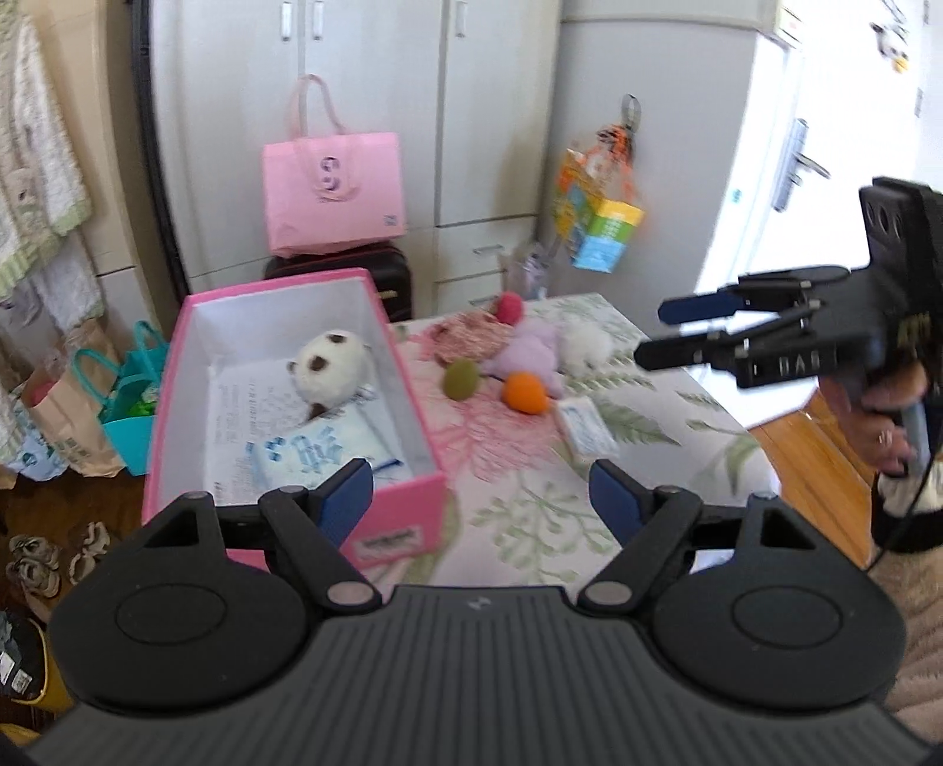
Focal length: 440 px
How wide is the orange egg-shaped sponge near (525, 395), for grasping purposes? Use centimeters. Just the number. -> 5.0
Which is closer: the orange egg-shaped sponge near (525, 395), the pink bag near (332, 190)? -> orange egg-shaped sponge
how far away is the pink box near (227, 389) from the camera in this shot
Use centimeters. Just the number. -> 44.4
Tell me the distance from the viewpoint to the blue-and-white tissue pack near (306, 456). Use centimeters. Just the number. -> 36.4
